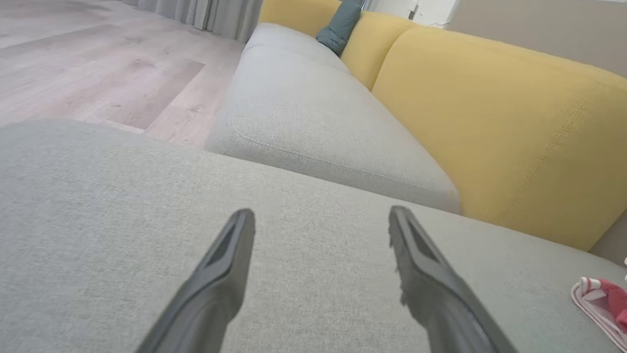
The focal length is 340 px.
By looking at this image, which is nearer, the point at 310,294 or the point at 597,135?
the point at 310,294

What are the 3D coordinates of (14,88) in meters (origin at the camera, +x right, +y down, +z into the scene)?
(-1.035, -0.306, 1.169)

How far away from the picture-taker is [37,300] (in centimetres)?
20.1

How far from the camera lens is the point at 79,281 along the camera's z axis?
0.220 metres

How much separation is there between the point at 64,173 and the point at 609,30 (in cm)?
126.5

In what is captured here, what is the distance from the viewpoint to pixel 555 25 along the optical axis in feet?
3.583

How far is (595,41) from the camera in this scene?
0.935 meters

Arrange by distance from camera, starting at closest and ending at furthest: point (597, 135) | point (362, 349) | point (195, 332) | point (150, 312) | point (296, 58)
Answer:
point (195, 332), point (150, 312), point (362, 349), point (597, 135), point (296, 58)

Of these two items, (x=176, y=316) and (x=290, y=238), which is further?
(x=290, y=238)

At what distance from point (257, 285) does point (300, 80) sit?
848mm

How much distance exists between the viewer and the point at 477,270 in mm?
380

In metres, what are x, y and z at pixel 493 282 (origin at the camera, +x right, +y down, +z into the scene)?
(0.200, 0.118, 0.368)

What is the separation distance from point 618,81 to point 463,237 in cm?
50.0

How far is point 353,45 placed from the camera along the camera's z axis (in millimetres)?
2169

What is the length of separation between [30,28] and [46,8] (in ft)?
2.054

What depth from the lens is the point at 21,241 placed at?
0.765ft

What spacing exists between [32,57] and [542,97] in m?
1.851

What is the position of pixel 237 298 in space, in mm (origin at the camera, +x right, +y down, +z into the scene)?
(-19, 30, 83)

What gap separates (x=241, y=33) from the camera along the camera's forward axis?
11.588 ft

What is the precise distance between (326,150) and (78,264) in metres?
0.492

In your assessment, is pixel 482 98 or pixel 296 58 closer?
pixel 482 98

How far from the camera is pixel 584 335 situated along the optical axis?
338mm

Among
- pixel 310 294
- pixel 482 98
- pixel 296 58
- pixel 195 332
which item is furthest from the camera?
pixel 296 58
